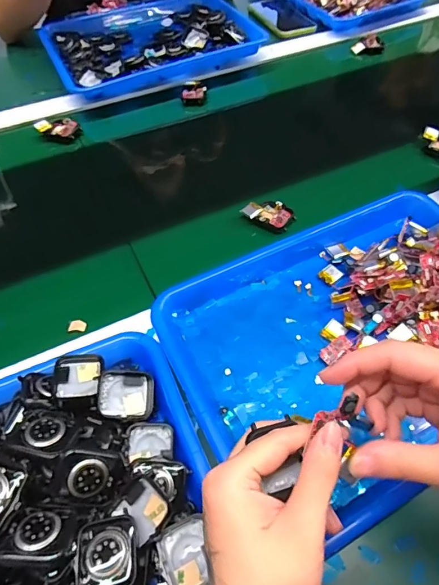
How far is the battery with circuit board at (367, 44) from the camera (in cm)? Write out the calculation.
Edge pixels: (350, 48), (384, 44)
Real size ≈ 6.2 cm
Size in the image = √((384 - 350)² + (48 - 44)²) = 34 px
Focal length ≈ 420 px
Depth = focal length · real size / size in the image = 420 · 6.2 / 34 = 76.6 cm
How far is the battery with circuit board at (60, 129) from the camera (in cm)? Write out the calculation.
Edge pixels: (34, 128), (80, 125)
Real size ≈ 6.5 cm
Size in the image = √((80 - 34)² + (128 - 125)²) = 46 px
Depth = focal length · real size / size in the image = 420 · 6.5 / 46 = 59.3 cm
